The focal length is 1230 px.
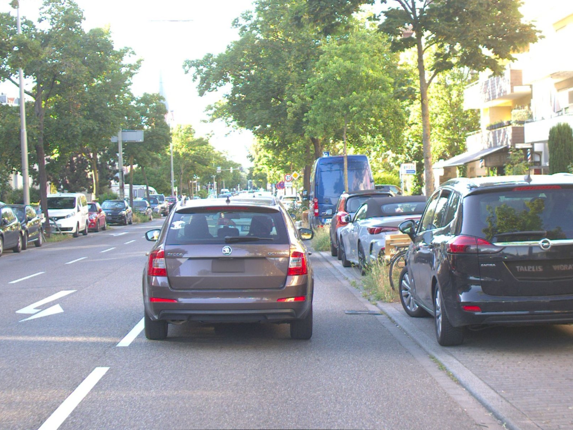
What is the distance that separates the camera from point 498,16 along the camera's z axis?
60.9 feet

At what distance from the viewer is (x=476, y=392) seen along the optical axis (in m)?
9.53

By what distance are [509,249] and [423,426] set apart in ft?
11.2

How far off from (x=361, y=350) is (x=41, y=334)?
141 inches

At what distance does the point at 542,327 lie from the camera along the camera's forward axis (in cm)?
1166

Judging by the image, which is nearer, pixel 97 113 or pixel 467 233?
pixel 467 233

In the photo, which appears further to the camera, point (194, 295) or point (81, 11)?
point (81, 11)

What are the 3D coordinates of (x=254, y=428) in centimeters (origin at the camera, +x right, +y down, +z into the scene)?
(-21, 137, 797)

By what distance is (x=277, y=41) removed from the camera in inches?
1962

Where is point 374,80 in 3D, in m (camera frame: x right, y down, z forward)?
(2.38, -3.64, 33.37)

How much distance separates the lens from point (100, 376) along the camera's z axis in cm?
1022

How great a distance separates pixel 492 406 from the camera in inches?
347

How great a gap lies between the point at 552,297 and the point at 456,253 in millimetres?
998

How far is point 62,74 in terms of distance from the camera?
148 ft

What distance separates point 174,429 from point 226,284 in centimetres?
361

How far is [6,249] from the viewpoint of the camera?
3493cm

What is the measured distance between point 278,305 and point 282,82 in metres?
37.5

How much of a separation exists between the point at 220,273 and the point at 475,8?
7.81m

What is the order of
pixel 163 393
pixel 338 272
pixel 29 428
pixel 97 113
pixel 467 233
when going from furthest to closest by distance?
pixel 97 113 → pixel 338 272 → pixel 467 233 → pixel 163 393 → pixel 29 428

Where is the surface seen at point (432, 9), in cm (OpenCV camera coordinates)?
(223, -310, 1867)

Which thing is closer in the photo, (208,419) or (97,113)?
(208,419)

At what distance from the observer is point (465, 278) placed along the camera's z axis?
11255 mm

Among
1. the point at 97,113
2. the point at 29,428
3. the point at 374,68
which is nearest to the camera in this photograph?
the point at 29,428
